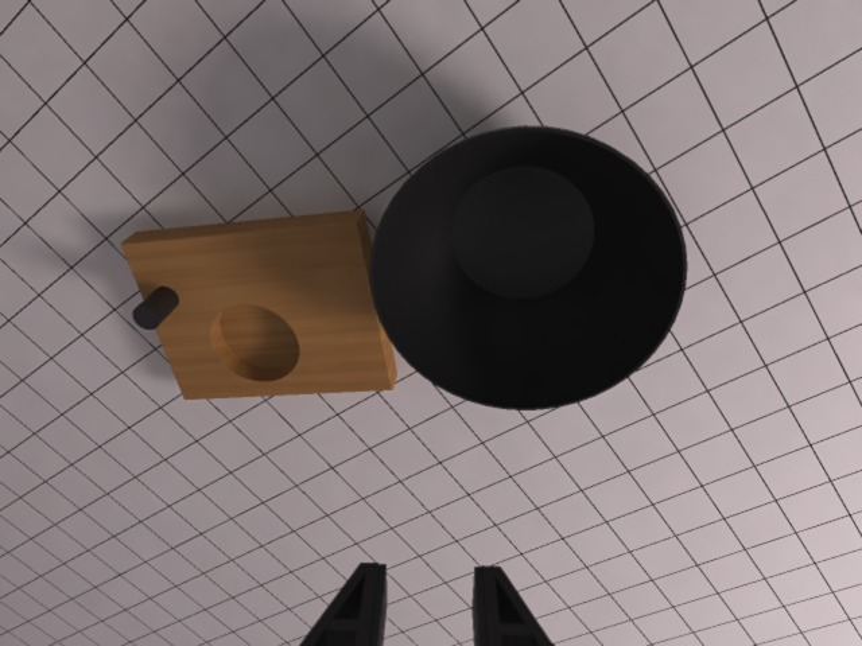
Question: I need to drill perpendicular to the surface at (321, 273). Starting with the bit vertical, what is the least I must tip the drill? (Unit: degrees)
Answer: 0

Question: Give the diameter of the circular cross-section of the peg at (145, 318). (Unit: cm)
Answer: 1.1

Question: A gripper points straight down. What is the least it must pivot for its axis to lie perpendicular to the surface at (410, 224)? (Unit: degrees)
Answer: 60

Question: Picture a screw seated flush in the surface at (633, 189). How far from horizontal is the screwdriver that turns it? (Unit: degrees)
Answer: 26

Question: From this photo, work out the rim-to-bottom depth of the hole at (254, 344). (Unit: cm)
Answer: 1.0

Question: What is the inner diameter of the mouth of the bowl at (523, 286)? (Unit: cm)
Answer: 9.6

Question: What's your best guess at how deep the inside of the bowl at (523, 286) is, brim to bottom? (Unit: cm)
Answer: 4.1

